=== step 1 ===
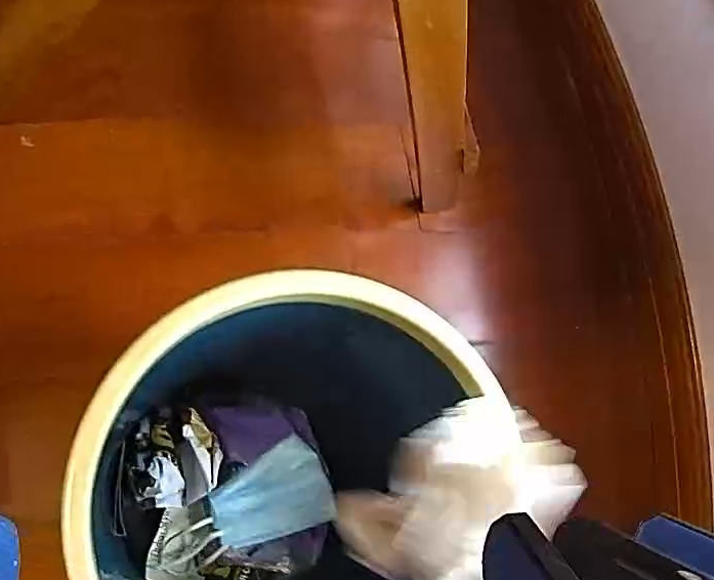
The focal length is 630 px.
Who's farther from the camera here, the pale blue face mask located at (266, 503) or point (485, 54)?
Point (485, 54).
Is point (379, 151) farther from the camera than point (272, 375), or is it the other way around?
Point (379, 151).
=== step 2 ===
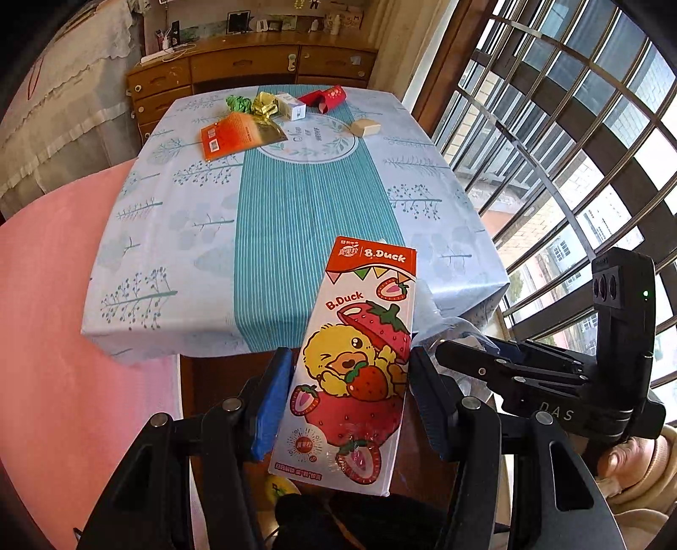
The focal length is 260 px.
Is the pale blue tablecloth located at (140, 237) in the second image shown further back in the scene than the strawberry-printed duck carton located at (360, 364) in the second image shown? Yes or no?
Yes.
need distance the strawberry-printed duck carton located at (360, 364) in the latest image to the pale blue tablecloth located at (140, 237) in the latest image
Approximately 37.2cm.
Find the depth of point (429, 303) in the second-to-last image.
Approximately 62.3cm.
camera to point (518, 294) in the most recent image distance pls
Approximately 70.6cm.
